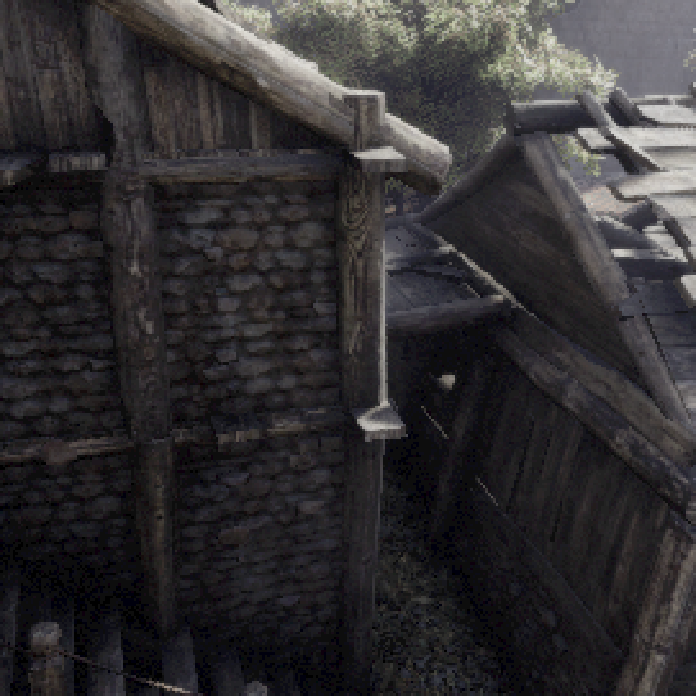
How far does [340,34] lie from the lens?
54.4 feet

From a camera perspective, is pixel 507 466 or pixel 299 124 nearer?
pixel 299 124

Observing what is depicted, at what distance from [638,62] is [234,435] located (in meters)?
28.9

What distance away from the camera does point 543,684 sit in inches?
444

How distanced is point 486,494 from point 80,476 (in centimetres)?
655

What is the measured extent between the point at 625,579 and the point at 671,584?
790 millimetres

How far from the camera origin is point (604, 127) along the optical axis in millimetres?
10013

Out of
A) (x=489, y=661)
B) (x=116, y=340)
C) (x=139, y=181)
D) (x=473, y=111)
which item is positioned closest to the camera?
(x=139, y=181)

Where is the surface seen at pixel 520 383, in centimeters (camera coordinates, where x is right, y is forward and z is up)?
(254, 1225, -55)

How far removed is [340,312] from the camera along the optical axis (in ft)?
29.6

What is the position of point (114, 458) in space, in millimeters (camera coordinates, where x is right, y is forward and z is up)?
(-2553, 8852, -1207)

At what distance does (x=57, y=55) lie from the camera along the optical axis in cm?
731

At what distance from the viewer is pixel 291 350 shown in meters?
9.06

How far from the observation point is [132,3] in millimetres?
7184

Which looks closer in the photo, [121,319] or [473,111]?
[121,319]

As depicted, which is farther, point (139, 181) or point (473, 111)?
point (473, 111)

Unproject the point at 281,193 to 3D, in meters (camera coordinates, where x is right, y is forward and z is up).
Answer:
(-0.69, 8.40, 1.56)

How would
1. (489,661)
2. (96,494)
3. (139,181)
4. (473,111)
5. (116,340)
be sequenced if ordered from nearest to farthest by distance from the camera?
(139,181) < (116,340) < (96,494) < (489,661) < (473,111)

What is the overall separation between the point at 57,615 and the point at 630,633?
21.5 ft

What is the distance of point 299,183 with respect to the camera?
8.42 metres

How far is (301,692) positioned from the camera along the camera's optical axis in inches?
430

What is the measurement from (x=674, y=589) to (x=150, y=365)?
6127 mm

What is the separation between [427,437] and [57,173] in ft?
29.7
